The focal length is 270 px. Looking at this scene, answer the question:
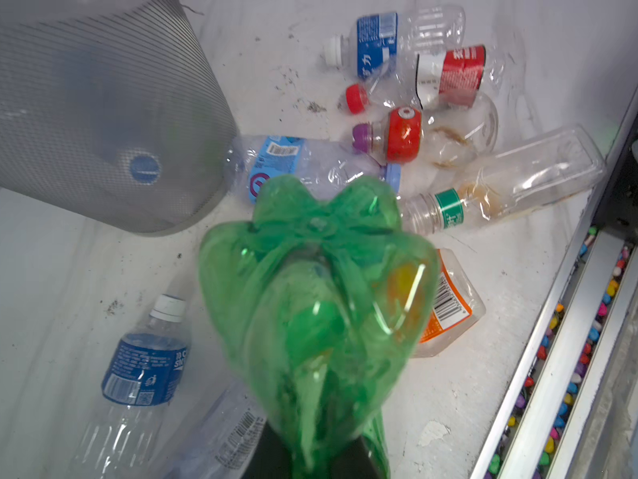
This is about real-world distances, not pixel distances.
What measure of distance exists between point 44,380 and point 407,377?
418 millimetres

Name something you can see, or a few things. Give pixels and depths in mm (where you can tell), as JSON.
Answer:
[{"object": "blue-labelled bottle", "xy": [144, 369], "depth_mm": 245}, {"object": "green plastic bottle", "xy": [318, 298]}]

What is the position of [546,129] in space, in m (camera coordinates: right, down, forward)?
(0.263, -0.119, 0.315)

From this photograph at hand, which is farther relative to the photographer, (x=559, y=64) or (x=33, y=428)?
(x=559, y=64)

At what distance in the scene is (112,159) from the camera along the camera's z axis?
0.716ft

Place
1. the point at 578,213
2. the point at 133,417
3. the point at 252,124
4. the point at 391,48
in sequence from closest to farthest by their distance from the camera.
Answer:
the point at 133,417 < the point at 578,213 < the point at 391,48 < the point at 252,124

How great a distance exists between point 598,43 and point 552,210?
0.227 meters

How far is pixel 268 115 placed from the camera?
1.249 feet

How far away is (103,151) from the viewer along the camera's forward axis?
0.209 meters

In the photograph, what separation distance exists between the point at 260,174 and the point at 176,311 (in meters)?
0.160

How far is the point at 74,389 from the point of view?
30.7 centimetres

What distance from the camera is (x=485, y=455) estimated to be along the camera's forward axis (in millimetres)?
240

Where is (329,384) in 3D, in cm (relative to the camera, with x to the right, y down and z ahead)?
(0.3, 3.8, 7.5)

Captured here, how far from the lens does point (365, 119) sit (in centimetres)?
35.4

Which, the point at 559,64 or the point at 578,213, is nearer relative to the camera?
the point at 578,213

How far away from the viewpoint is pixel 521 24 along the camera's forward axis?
1.189 feet

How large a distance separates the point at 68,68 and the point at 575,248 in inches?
17.21

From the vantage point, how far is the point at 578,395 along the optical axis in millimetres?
244
